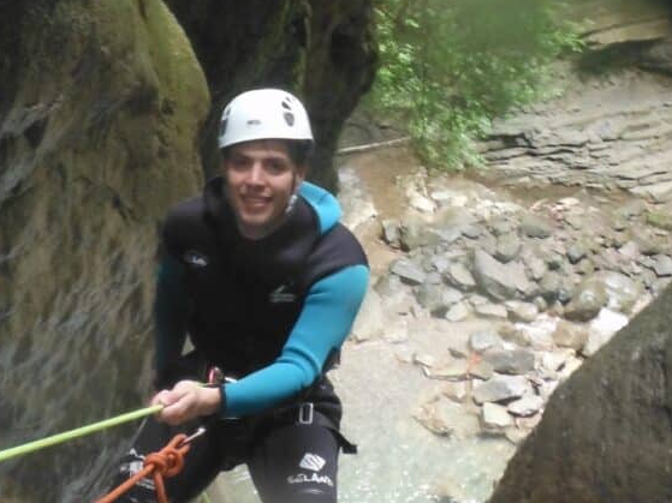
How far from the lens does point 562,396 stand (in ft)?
7.60

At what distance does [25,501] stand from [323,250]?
1.97 meters

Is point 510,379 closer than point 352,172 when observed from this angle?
Yes

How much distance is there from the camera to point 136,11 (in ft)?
11.4

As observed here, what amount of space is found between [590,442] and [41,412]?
2.28 metres

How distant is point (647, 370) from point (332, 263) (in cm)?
73

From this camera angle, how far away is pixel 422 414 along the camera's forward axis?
30.1ft

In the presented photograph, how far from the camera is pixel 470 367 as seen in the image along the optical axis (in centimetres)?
980

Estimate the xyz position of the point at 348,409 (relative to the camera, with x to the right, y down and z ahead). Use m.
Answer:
(0.10, 1.41, 9.13)

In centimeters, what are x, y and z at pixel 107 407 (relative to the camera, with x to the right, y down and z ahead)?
(-95, 65, 421)

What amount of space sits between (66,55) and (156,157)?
100 centimetres

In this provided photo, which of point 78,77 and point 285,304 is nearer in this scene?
point 285,304

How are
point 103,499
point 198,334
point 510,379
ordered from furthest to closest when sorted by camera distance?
point 510,379
point 198,334
point 103,499

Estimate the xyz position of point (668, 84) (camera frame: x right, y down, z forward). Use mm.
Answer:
(4517, -2274, 14361)

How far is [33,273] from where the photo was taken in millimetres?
3341

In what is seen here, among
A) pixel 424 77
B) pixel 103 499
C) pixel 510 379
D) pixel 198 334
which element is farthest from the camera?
pixel 424 77

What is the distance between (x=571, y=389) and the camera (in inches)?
90.7

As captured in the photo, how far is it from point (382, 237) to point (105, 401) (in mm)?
7734

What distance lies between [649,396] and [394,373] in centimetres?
762

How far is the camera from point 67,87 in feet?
9.96

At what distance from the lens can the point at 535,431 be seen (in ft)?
7.83

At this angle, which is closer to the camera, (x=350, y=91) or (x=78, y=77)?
(x=78, y=77)

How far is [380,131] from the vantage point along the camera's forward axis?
1264cm
